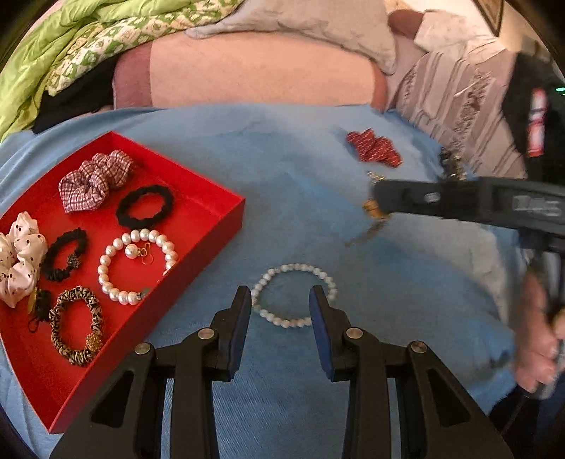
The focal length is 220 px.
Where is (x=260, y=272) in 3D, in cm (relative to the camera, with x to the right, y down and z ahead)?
(-1.6, 2.8, 16.5)

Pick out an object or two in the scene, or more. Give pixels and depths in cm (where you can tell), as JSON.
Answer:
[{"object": "red polka-dot scrunchie", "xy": [374, 146], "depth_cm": 30.7}, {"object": "small white bead bracelet", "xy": [295, 296]}, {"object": "pearl bracelet", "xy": [136, 265]}, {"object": "leopard-print bracelet", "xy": [75, 322]}, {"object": "red tray", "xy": [225, 225], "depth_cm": 15.7}]

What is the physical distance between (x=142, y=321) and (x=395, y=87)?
2.870 feet

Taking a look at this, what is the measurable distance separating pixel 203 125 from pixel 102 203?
209mm

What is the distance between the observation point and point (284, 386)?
0.374 feet

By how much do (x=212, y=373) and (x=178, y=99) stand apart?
1.635ft

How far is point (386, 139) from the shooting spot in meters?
0.319

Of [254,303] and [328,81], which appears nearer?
[254,303]

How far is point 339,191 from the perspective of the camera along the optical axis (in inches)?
9.81

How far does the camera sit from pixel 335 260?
18.6 centimetres

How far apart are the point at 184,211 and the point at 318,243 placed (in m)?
0.126

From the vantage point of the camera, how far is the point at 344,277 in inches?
6.95

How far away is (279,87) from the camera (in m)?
0.438

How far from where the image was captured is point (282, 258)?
177mm

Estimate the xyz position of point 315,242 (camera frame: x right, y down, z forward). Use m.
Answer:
(0.032, 0.005, 0.195)

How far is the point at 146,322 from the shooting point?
10.8 centimetres

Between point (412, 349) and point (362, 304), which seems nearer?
point (412, 349)

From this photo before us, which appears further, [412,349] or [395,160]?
[395,160]
